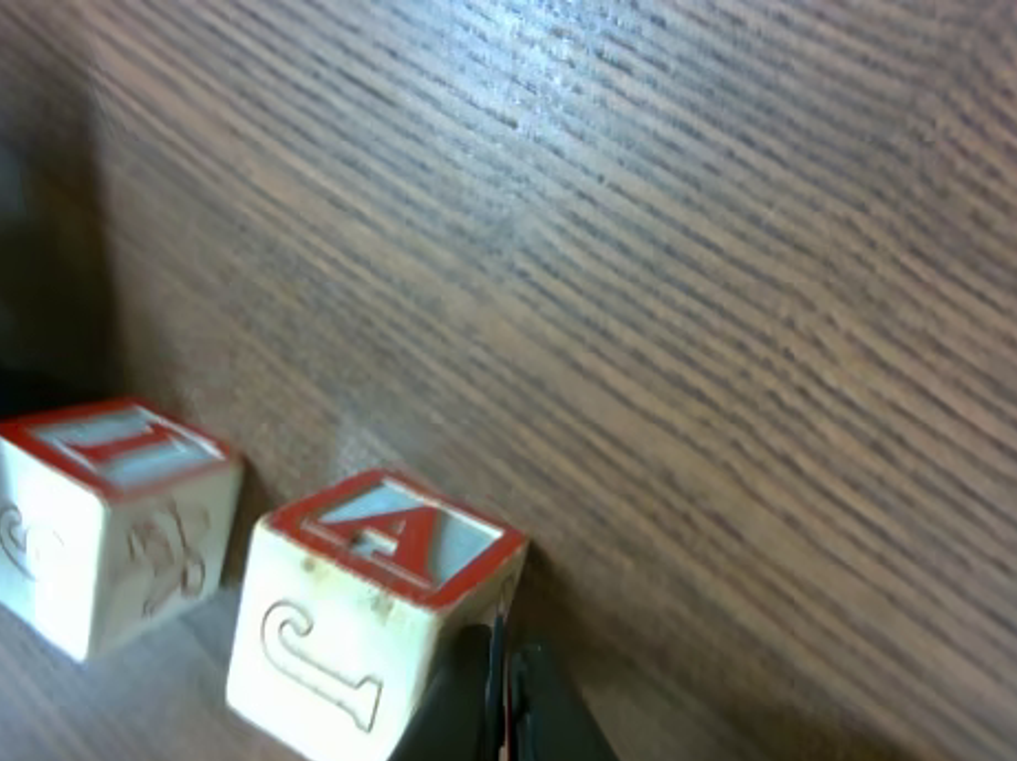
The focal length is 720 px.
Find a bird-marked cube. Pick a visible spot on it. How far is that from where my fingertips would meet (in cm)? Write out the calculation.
Where the fingertips would meet: at (503, 657), depth: about 9.5 cm
Bird-marked cube: at (106, 484), depth: about 11.3 cm
Forward = object depth - fingertip depth = 11.3 - 9.5 = 1.8 cm
Right of the fingertips: about -6.3 cm
Down from the fingertips: about -2.1 cm
Total distance = sqrt(forward^2 + right^2 + down^2) = sqrt(1.8^2 + (-6.3)^2 + (-2.1)^2) = 6.9 cm
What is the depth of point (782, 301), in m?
0.093
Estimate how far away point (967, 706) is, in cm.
9.2
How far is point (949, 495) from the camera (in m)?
0.089
